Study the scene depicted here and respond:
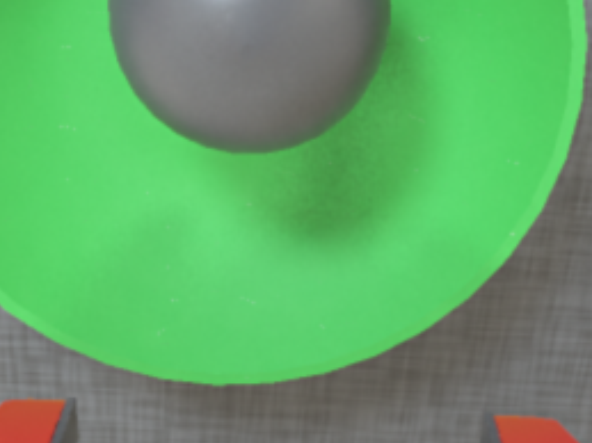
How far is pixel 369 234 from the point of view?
0.828ft

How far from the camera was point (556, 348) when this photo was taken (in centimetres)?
28.7

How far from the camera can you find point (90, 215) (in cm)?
25.0

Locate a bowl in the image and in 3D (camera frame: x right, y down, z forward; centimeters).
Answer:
(69, 133), at (-5.7, -2.2, 24.6)

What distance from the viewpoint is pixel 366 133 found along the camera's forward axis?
25.2 centimetres

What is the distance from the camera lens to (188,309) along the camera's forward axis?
0.252 metres

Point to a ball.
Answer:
(250, 12)

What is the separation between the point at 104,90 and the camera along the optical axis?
24.5cm

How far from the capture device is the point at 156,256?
0.254 meters
